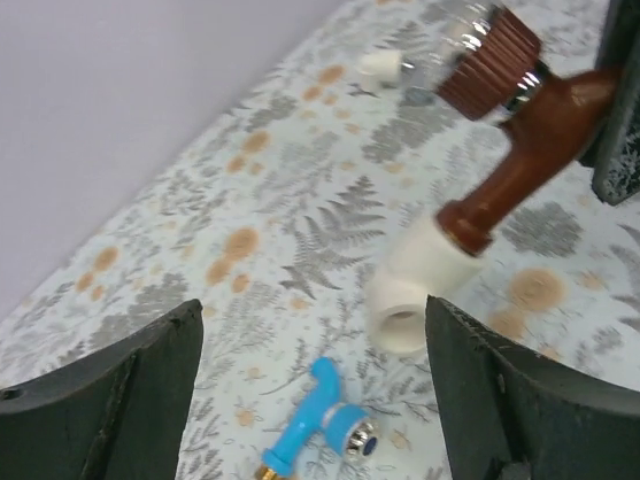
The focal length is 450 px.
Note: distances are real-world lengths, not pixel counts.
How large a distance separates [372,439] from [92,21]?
0.56 meters

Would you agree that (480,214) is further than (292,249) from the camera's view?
No

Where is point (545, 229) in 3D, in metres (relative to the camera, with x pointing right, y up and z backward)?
(0.195, 0.009, -0.388)

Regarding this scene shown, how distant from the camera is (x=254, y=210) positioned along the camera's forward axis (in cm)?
54.7

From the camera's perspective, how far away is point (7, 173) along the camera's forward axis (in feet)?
1.84

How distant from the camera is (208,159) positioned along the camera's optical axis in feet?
2.13

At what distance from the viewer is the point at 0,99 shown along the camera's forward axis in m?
0.53

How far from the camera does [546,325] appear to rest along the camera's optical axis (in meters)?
0.34

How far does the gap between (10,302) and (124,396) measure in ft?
2.21

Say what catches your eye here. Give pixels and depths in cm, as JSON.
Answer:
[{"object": "blue faucet", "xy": [307, 419], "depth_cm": 35.0}, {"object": "white elbow fitting", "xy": [416, 288], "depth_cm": 18.7}, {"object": "small white-silver faucet", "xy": [388, 68], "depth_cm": 54.7}]

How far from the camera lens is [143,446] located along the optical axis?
0.319 feet

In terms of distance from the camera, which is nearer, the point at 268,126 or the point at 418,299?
the point at 418,299

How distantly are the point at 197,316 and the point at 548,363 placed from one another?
0.10 metres

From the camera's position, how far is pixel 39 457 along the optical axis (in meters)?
0.06

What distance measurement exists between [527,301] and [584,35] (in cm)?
33.3

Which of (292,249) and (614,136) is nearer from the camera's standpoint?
(614,136)

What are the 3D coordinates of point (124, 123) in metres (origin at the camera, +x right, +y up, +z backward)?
(-0.270, 0.161, -0.625)

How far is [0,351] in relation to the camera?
1.936 ft
